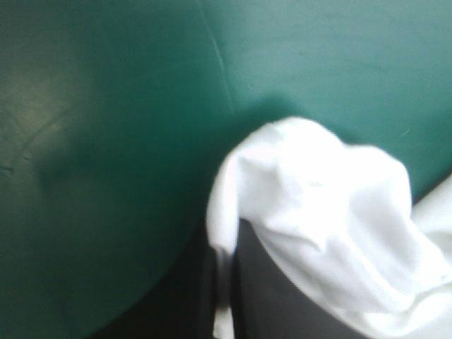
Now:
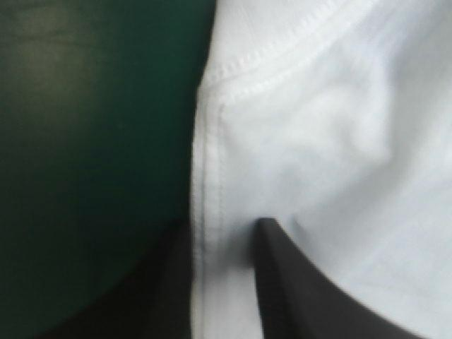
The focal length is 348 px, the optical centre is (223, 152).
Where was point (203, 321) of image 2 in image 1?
out of view
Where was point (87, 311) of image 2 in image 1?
on the gripper
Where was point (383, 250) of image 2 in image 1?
out of view
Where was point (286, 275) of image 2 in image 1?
on the gripper
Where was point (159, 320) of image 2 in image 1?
on the gripper
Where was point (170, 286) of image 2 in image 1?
on the gripper
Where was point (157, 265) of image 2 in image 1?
on the gripper
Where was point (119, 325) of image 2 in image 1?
on the gripper
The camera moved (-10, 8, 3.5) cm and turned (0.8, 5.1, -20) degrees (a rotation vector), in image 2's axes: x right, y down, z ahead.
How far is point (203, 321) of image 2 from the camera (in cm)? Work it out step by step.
In image 1: out of view, so can't triangulate
Depth ≈ 12.7 cm
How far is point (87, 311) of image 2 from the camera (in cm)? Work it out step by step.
In image 1: it moves with the camera, so can't triangulate
Depth ≈ 6.7 cm
